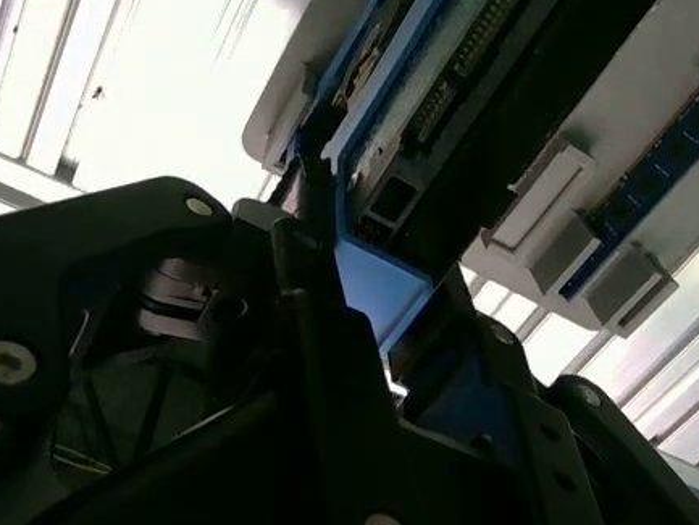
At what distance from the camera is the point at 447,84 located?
0.112m

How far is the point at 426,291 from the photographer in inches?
4.83

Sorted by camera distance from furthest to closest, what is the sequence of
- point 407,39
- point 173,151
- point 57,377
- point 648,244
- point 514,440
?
point 648,244
point 173,151
point 407,39
point 514,440
point 57,377

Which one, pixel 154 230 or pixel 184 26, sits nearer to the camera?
pixel 154 230

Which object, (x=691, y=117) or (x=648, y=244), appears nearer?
(x=691, y=117)

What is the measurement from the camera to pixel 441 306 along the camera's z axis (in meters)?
0.135

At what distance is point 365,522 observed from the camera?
0.064 m

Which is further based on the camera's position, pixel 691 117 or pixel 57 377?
pixel 691 117

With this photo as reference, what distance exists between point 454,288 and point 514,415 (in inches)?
1.77

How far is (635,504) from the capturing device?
0.330 ft

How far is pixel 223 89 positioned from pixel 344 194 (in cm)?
15.8

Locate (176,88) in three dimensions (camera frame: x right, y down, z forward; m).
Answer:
(-0.074, -0.074, 0.270)

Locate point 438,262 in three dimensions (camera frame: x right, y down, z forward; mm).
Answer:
(17, 0, 123)

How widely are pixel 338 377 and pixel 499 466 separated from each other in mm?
29

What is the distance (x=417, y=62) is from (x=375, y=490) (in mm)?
88

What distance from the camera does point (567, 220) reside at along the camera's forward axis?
298 mm

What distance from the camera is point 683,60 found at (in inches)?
10.35

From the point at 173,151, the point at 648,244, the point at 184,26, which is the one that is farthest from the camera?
the point at 648,244

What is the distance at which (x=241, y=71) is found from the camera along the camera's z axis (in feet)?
0.877

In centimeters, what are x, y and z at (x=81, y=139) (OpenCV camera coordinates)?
(-11.9, -5.5, 28.0)

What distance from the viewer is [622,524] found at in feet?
0.327

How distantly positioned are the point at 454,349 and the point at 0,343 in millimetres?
83

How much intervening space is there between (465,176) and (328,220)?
0.028 meters
